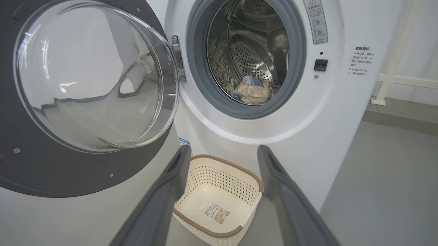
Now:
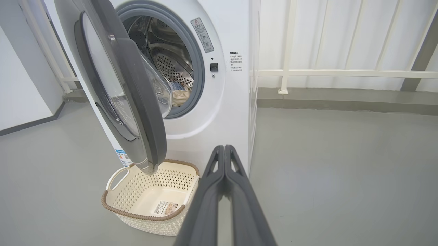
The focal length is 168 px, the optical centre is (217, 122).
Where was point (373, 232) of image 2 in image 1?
out of view
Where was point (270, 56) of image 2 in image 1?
hidden
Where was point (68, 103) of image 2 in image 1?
[145, 81]
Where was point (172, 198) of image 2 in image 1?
[225, 204]
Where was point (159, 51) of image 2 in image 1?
[240, 39]
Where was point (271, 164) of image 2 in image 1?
[354, 198]
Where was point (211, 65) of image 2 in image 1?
[317, 61]
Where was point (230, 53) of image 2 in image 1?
[355, 48]
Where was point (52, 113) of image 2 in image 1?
[132, 88]
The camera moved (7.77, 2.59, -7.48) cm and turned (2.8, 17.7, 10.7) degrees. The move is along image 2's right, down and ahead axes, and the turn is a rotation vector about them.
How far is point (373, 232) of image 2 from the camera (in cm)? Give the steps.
Match in image 1: out of view, so can't triangulate
Estimated depth ≈ 44.3 cm
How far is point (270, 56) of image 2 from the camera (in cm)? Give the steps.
Match in image 1: hidden, so can't triangulate
Estimated depth ≈ 116.1 cm
